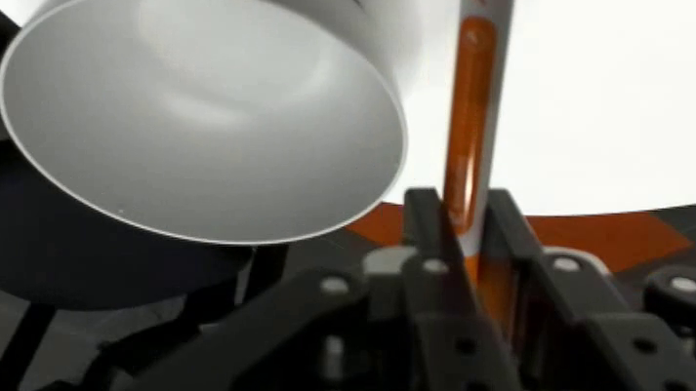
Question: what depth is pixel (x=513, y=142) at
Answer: 41.1cm from the camera.

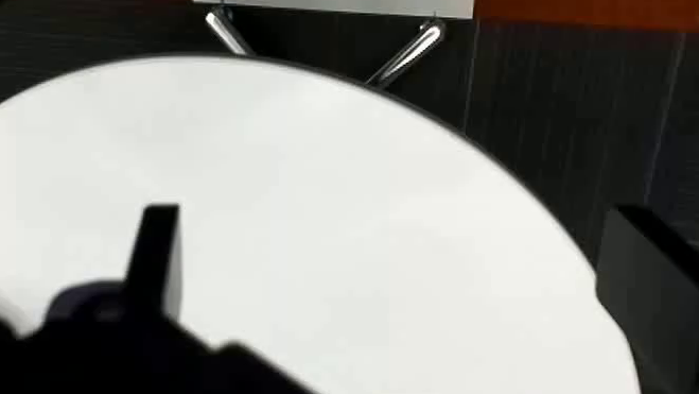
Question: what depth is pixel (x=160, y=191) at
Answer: 53.1cm from the camera.

